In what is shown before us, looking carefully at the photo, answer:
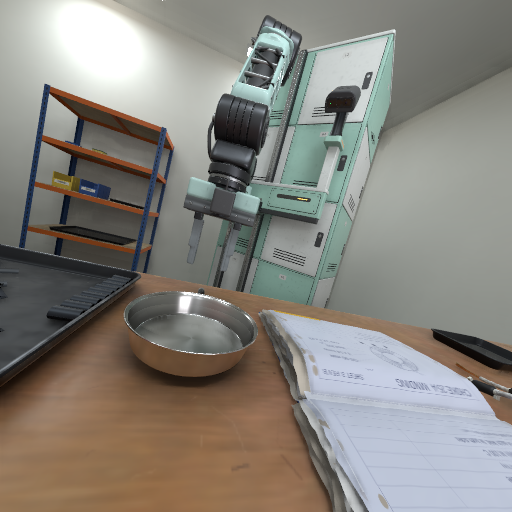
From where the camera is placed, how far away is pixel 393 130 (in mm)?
2661

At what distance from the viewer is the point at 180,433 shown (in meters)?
0.150

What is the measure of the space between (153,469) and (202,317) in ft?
0.624

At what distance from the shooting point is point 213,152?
1.020 feet

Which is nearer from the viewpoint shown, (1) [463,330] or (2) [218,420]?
(2) [218,420]

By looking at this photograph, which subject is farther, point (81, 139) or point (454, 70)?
point (81, 139)

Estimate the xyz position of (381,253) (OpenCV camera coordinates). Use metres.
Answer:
(1.446, -0.029, 2.392)

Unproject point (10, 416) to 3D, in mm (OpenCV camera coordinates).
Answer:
(-156, 102, 132)

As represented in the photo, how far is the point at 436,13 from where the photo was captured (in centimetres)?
143.6

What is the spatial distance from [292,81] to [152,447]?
3.804 ft

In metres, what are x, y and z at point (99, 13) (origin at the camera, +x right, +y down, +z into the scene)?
(-1.496, -2.318, 1.985)

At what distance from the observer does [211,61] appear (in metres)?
2.253

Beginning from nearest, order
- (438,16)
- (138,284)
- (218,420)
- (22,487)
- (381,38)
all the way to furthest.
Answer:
(22,487) < (218,420) < (138,284) < (381,38) < (438,16)

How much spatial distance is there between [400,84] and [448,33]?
51.9cm

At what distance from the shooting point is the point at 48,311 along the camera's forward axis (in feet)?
0.737

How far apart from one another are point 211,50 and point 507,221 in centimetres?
308.3

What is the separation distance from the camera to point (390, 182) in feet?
8.233

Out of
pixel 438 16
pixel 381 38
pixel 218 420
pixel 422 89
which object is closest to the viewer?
pixel 218 420

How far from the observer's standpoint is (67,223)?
7.203 ft

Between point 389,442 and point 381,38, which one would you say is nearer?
point 389,442

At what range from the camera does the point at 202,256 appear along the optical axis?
2.561 m

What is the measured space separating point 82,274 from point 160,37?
2939 mm

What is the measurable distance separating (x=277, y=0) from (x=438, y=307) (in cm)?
277.1
